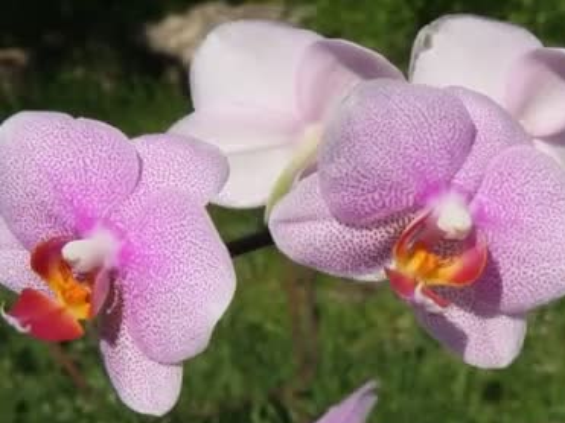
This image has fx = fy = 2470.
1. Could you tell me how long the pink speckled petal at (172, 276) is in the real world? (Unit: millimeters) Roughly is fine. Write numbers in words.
Forty-six millimetres.
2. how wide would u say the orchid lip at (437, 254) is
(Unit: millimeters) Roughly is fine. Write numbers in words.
Twenty-four millimetres.
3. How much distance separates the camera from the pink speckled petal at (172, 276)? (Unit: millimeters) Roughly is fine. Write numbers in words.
Six hundred seventy-two millimetres.
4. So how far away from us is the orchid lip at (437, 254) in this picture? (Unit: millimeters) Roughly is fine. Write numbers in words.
Six hundred seventy-eight millimetres.
